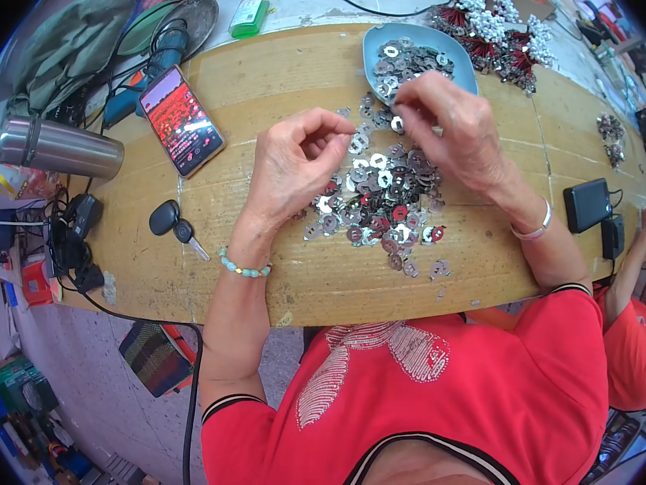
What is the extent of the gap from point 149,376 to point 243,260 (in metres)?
0.800

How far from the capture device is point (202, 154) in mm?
267

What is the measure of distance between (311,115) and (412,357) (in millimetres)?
250

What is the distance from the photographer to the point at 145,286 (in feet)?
0.988

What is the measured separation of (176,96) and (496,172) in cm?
36.7

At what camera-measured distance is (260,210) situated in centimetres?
19.9

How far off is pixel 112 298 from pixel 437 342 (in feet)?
1.612

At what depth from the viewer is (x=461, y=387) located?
0.163 metres

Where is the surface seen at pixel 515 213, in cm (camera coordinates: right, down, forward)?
(18.4, -3.0, 18.4)

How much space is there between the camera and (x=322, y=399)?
206 mm

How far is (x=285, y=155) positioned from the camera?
0.619 ft

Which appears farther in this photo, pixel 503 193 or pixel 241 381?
pixel 241 381

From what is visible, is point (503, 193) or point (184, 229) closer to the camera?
point (503, 193)

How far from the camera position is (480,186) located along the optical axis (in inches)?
7.16

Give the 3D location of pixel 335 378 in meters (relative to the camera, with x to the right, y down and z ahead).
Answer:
(0.013, 0.143, 0.235)

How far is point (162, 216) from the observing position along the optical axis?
0.924 feet

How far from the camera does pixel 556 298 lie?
0.185 meters

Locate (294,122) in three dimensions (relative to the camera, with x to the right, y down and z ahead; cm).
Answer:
(-2.4, -9.8, 18.5)

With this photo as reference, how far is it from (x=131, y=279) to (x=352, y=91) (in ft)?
1.353

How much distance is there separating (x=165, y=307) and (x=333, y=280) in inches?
9.72
